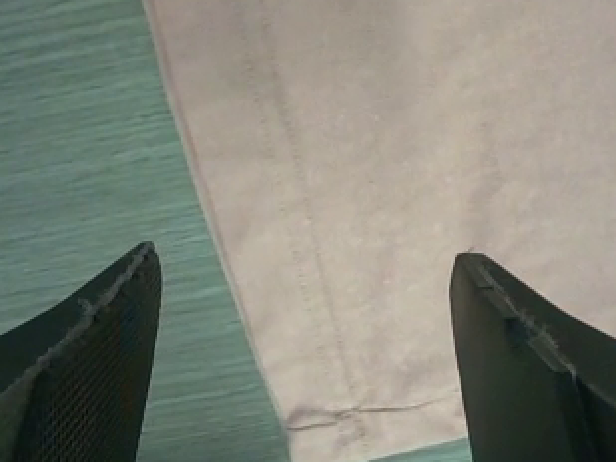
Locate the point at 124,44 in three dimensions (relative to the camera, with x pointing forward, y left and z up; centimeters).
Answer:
(19.9, 4.7, 4.8)

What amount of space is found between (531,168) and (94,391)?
150mm

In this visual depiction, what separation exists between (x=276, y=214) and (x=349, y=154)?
28 mm

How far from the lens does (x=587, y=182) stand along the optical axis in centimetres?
22.1

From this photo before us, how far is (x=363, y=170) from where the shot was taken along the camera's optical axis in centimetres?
21.8

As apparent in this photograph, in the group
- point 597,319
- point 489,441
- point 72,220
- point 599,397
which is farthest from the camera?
point 597,319

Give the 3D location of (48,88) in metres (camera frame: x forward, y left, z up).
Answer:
(0.205, 0.068, 0.038)

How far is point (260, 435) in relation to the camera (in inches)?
10.64

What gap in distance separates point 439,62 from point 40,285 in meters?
0.134

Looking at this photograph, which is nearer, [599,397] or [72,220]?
[599,397]

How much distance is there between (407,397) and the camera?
262mm

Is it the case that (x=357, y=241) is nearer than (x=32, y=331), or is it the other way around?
(x=32, y=331)

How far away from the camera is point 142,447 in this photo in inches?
10.71

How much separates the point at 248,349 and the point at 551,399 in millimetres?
170

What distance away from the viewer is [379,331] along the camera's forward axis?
0.812ft

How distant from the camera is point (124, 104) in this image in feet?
0.682

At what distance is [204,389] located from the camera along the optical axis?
0.852 ft

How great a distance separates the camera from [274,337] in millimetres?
248

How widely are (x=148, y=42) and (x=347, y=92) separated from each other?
2.10 inches

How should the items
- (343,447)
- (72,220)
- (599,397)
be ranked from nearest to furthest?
(599,397), (72,220), (343,447)

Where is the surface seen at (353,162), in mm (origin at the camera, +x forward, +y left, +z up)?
(217, -13, 19)

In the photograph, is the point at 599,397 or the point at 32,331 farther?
the point at 32,331

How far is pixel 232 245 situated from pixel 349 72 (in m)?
0.063
